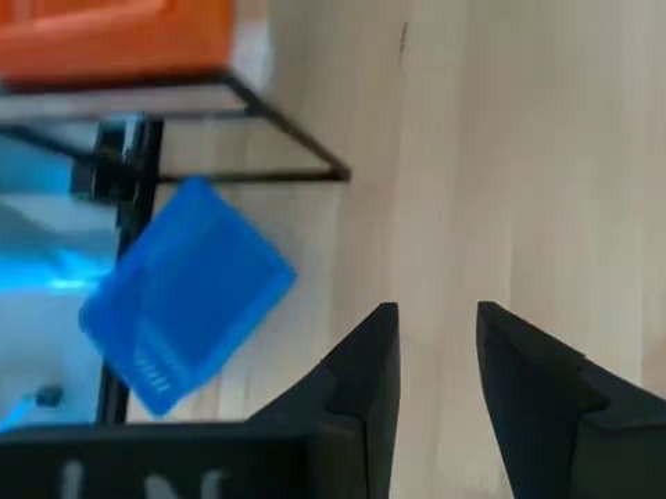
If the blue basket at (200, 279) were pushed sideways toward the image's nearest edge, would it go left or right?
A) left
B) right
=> A) left
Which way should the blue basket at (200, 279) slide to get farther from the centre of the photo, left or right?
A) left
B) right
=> A) left
